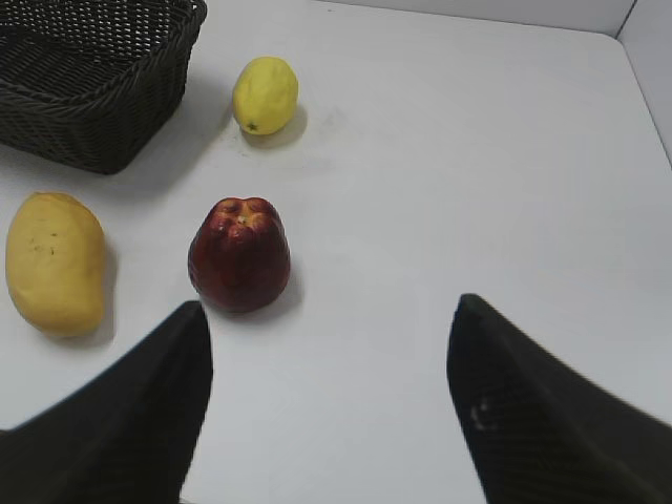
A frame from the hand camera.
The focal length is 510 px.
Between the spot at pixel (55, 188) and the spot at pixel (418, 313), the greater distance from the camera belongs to the spot at pixel (55, 188).
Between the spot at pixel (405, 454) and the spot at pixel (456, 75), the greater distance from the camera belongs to the spot at pixel (456, 75).
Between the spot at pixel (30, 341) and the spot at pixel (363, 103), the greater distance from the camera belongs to the spot at pixel (363, 103).
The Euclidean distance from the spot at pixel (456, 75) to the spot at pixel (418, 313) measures 30.8 cm.
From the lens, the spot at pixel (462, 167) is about 48.0 cm away.
